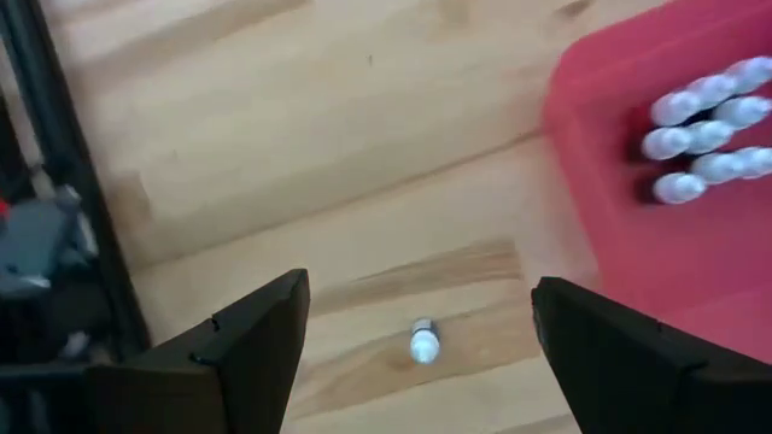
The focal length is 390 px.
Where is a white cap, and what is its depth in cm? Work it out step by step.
Location: (679, 187)
Edge pixels: (680, 172), (680, 203)
Apparent size = 203 - 172 = 31 px
Actual size ~ 1.7 cm
Depth = focal length * actual size / apparent size = 390 * 1.7 / 31 = 21.4 cm
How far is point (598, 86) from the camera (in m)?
0.238
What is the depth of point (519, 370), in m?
0.260
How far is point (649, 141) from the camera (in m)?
0.232
